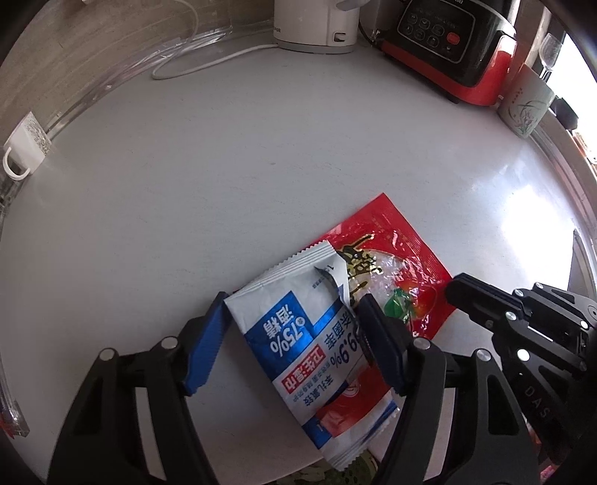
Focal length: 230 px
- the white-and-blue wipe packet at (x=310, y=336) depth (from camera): 9.9 centimetres
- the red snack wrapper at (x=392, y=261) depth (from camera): 13.3 centimetres
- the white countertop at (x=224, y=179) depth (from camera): 15.9 centimetres
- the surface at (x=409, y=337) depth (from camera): 7.6 centimetres
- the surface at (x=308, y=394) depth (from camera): 9.2 centimetres
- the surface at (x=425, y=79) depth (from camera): 25.9 centimetres
